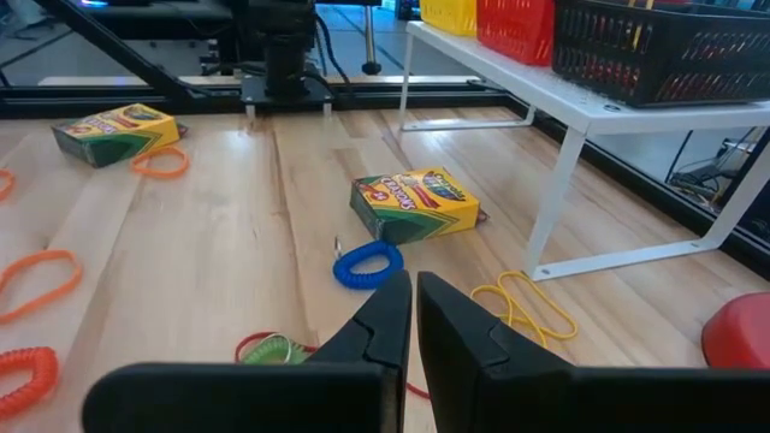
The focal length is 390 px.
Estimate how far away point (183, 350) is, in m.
0.234
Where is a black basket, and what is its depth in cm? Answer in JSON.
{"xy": [671, 54], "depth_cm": 21.5}
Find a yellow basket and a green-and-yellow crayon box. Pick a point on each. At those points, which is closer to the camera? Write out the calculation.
Yellow basket: at (445, 19), depth ~ 42.2 cm
Green-and-yellow crayon box: at (413, 206), depth ~ 33.6 cm
Comparison: 33.6 < 42.2
Closer to the camera: green-and-yellow crayon box
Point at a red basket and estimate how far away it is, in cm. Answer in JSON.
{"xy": [514, 22], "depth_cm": 32.6}
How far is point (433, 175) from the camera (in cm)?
38.4
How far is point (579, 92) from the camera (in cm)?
26.7
